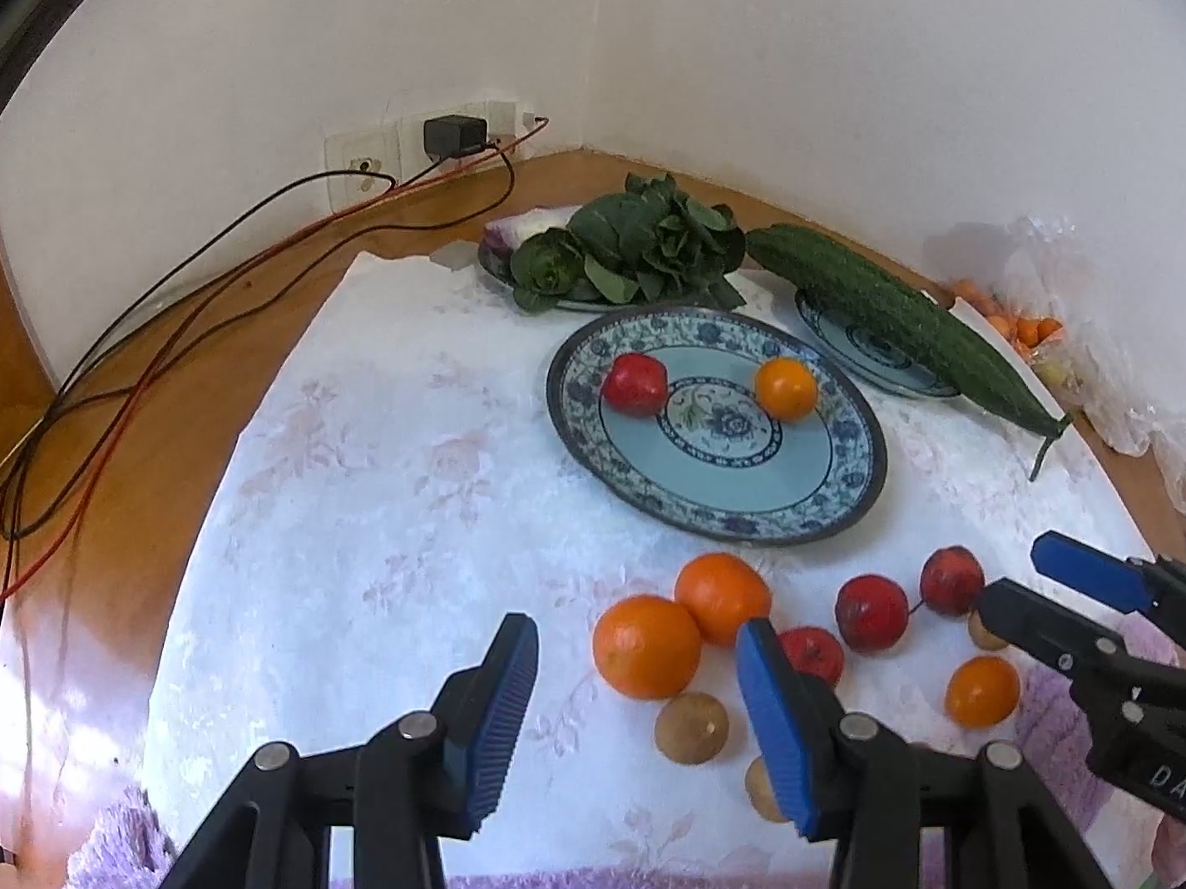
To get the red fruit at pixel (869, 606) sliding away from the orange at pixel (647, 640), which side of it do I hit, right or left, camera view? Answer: left
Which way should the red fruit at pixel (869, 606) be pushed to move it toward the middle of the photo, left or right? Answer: left
